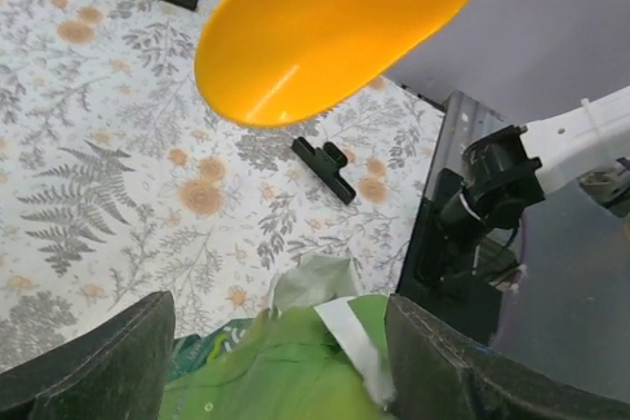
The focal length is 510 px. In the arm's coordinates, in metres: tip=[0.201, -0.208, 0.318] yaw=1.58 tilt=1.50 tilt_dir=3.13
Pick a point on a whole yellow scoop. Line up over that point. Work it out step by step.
Whole yellow scoop: at (336, 4)
Going straight down, the gripper lands at: (205, 406)
Error right in the image ≈ 0.007 m
Error up in the image ≈ 0.105 m
Image right, in the arm's axes = (cos(yaw), sin(yaw)) = (cos(1.58), sin(1.58)) = (-0.009, 1.000)
Image up, in the arm's axes = (-sin(yaw), cos(yaw)) = (-1.000, -0.009)
Move = error right · image right + error up · image up = 0.007 · (-0.009, 1.000) + 0.105 · (-1.000, -0.009) = (-0.105, 0.006) m
Target = tip + move = (0.201, -0.208) + (-0.105, 0.006) = (0.096, -0.202) m
Distance to move = √((-0.105)² + 0.006²) = 0.105 m
Already lined up (within 0.02 m)? 0.105 ≥ 0.02, so no
